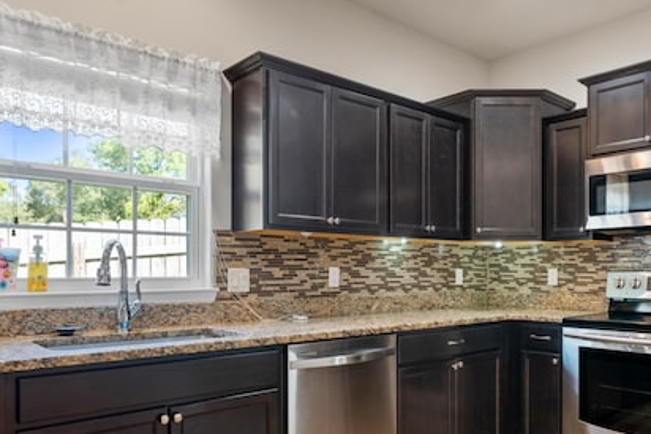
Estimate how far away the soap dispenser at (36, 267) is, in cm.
233.2
